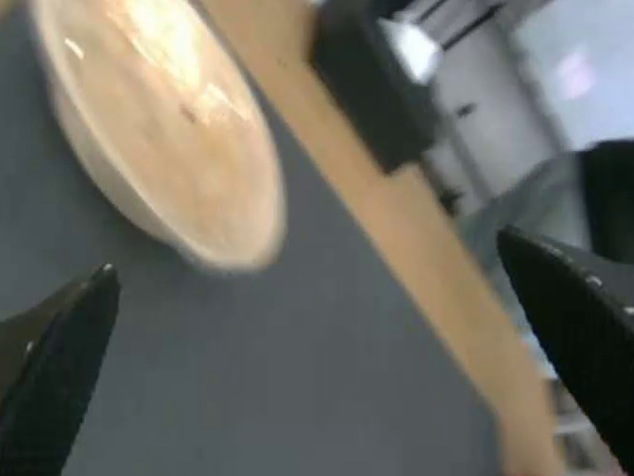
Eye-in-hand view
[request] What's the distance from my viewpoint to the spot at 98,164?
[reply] 0.264m
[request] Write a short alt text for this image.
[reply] A blurry, tilted view of a cream bowl on a dark grey surface with a wood-toned edge, framed by dark gripper fingers.
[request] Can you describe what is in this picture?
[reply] A blurry view past two dark gripper fingers shows a cream-coloured bowl on a dark grey surface, with a light brown border, a black box with something white at its opening, and a cluttered background.
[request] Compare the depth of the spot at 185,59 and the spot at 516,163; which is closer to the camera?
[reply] the spot at 185,59
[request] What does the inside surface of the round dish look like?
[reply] It is smooth and pale tan, with bright shiny highlights and a small darker spot.
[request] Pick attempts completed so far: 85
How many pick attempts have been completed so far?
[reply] 85 pick attempts
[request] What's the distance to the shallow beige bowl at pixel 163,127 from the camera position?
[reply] 0.348m
